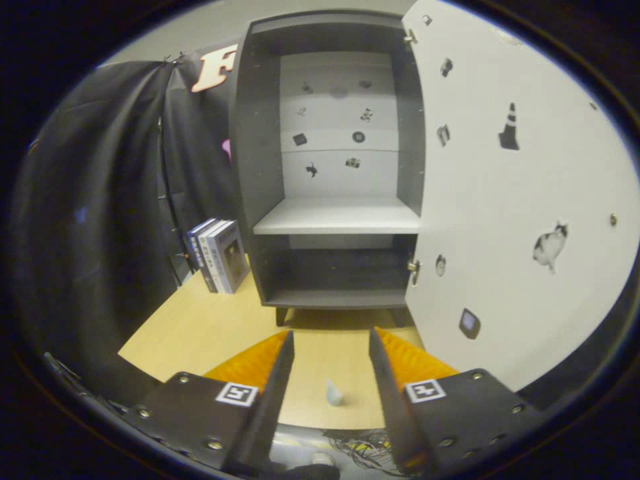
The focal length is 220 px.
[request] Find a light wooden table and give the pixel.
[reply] column 201, row 326
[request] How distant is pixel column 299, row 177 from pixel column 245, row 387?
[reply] 63.0 cm.
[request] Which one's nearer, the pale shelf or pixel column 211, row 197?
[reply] The pale shelf.
